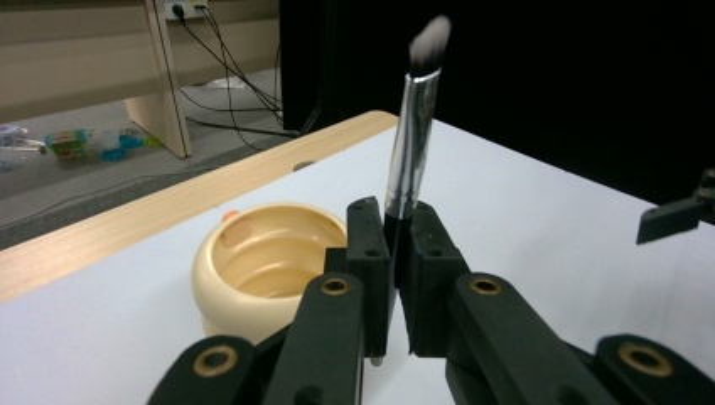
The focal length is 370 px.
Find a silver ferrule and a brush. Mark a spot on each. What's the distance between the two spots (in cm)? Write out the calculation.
Silver ferrule: pixel (408, 161), depth ≈ 8.4 cm
Brush: pixel (427, 46), depth ≈ 7.3 cm
Gap in the image plane ≈ 2.2 cm
Depth gap = 8.4 - 7.3 = 1.1 cm
Straight-line distance = √(gap in the image plane² + depth gap²) = √(2.2² + 1.1²) = 2.5 cm
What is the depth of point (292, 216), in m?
0.250
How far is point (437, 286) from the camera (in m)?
0.079
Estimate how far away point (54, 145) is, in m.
1.585
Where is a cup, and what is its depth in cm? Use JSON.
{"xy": [258, 259], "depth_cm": 26.1}
